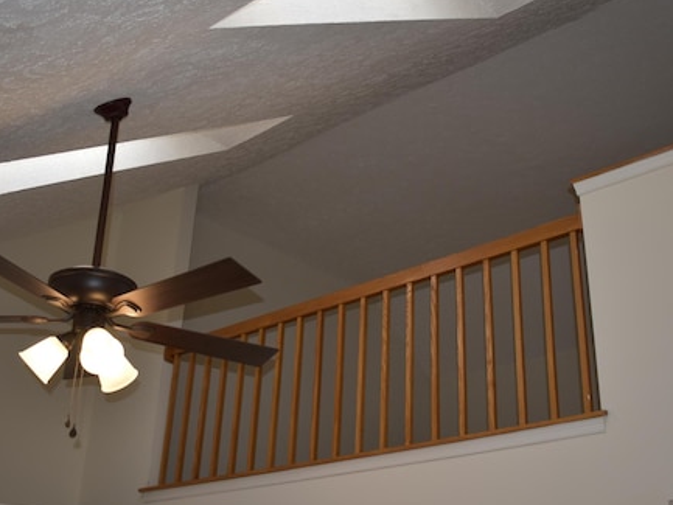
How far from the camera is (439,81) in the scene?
5267 millimetres

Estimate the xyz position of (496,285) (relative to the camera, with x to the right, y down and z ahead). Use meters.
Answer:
(1.13, 0.23, 6.86)

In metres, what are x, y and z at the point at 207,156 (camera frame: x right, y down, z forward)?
(-0.74, -0.55, 5.58)

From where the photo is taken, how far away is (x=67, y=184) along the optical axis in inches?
191

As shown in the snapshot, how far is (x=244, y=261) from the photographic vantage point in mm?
6831

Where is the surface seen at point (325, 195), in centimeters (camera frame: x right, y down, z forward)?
(-7, -38, 643)

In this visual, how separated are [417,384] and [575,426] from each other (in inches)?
152

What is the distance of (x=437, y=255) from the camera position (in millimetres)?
7057

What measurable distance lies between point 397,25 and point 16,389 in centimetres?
303

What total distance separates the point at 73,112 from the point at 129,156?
1.24 m

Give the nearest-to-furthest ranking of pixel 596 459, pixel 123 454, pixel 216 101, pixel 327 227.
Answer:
pixel 596 459 → pixel 216 101 → pixel 123 454 → pixel 327 227

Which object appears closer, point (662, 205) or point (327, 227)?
point (662, 205)

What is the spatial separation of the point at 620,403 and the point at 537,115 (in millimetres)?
2320

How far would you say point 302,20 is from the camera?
12.4ft

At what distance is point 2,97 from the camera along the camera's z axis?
3345 millimetres

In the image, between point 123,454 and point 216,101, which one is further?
point 123,454

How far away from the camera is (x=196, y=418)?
6.14 meters

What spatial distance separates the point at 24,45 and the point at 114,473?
3.14 metres

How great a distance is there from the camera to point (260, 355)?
359cm

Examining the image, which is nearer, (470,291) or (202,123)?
(202,123)

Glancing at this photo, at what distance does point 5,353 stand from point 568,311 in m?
3.74

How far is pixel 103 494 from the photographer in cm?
549

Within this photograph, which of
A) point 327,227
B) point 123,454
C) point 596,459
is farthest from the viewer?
point 327,227
